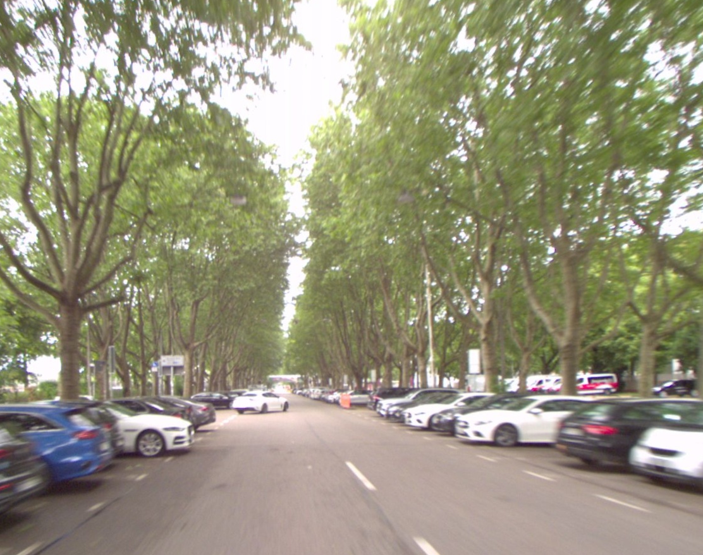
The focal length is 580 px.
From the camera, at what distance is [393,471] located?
1116cm

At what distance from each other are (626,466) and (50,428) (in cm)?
993

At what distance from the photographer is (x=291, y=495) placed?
333 inches

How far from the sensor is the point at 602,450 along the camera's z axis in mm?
10738

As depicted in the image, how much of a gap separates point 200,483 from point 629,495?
717cm

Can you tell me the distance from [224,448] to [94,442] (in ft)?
22.8

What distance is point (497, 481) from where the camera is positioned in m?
10.2

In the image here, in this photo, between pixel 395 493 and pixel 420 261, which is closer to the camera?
pixel 395 493

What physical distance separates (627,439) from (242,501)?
275 inches

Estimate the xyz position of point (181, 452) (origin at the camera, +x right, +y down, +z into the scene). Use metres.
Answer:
(-4.08, 4.06, 12.72)

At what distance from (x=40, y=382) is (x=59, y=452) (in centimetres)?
3679

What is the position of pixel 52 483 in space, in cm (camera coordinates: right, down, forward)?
(-452, 302, 773)

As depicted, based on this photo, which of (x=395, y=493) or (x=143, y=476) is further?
(x=143, y=476)

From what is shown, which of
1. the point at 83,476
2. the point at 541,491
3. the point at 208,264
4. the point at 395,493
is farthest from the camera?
the point at 208,264

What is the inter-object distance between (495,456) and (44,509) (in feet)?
34.3

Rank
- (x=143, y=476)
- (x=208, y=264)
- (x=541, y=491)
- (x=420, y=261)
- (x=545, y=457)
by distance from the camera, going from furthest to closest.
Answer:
1. (x=208, y=264)
2. (x=420, y=261)
3. (x=545, y=457)
4. (x=143, y=476)
5. (x=541, y=491)

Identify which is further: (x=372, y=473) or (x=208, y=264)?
(x=208, y=264)

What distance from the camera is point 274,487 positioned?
9238 millimetres

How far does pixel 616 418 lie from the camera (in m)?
10.9

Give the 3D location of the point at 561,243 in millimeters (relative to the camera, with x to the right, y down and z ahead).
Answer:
(7134, -1008, 22083)

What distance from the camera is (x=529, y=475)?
11.2 metres

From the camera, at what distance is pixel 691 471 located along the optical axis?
346 inches

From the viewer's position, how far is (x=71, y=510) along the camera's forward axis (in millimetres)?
7467
